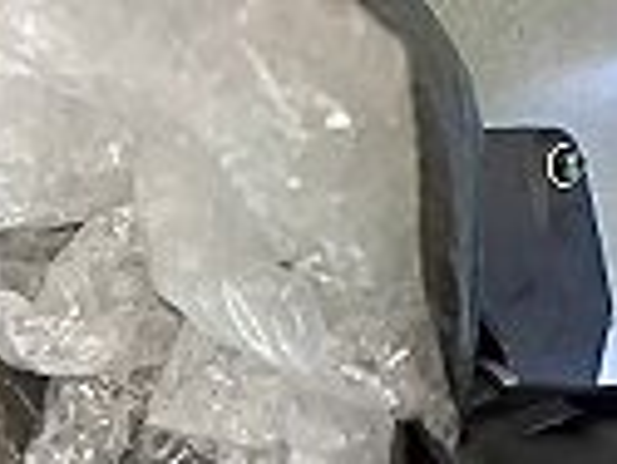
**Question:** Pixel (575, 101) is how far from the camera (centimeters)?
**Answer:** 95.1 cm

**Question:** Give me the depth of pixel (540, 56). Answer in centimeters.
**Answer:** 91.3 cm

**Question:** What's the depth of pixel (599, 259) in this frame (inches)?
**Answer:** 21.6 in

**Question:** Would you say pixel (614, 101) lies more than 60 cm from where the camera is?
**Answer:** yep

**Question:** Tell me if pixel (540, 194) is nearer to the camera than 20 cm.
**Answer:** nope

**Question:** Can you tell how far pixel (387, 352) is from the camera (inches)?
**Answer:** 4.9 in

